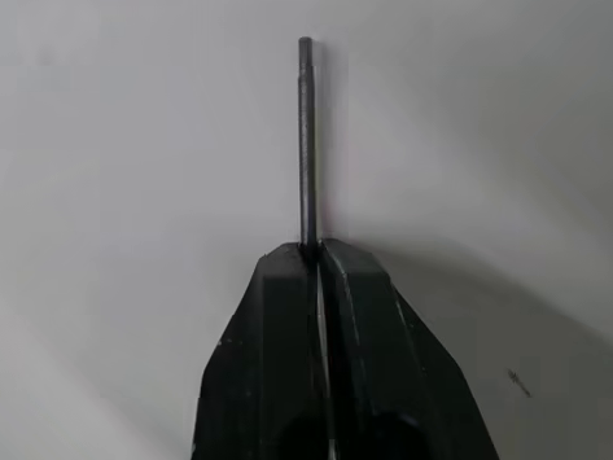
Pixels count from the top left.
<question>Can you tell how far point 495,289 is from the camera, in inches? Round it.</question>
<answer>4 inches</answer>
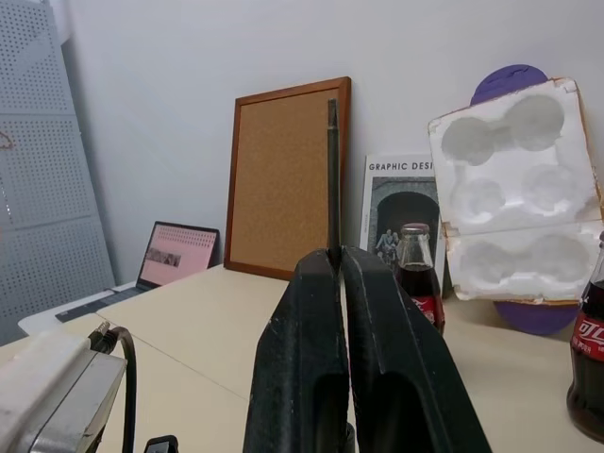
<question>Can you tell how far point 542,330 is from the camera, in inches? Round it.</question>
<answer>19 inches</answer>
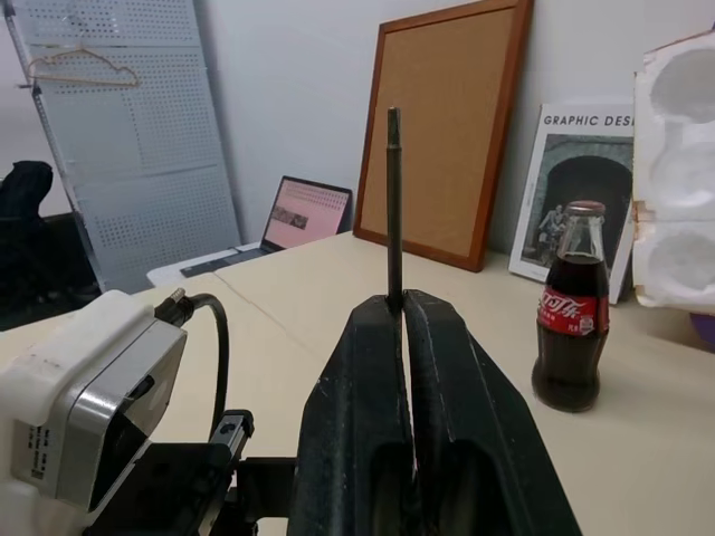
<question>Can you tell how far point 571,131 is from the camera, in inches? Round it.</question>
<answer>23 inches</answer>
